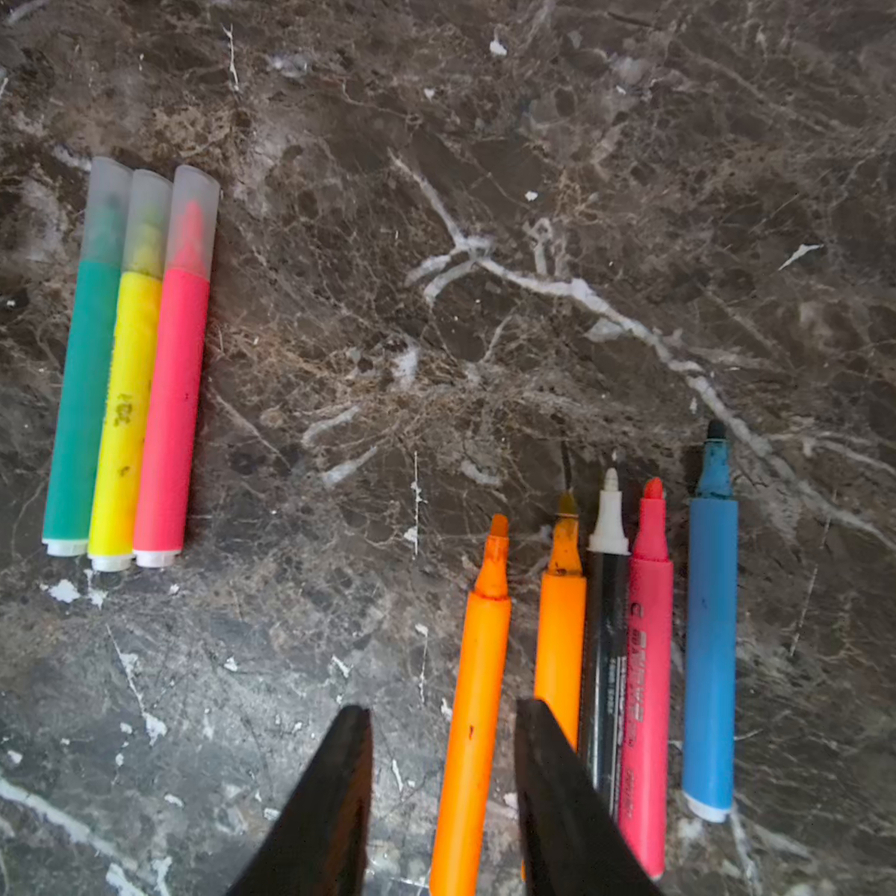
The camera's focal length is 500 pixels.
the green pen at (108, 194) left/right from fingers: 12.2 centimeters left
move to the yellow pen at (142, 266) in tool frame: 10.9 centimeters left, then 6.1 centimeters up, then 12.5 centimeters forward
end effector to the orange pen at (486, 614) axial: 6.5 centimeters
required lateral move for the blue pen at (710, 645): right
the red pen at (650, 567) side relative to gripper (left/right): right
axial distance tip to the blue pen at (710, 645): 5.9 centimeters
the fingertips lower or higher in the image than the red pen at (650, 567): lower
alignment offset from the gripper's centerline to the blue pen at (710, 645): 8.8 centimeters right, then 4.1 centimeters down
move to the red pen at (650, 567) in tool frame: 6.9 centimeters right, then 2.1 centimeters down, then 7.2 centimeters forward
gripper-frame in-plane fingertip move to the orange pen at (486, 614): 1.4 centimeters right, then 3.5 centimeters down
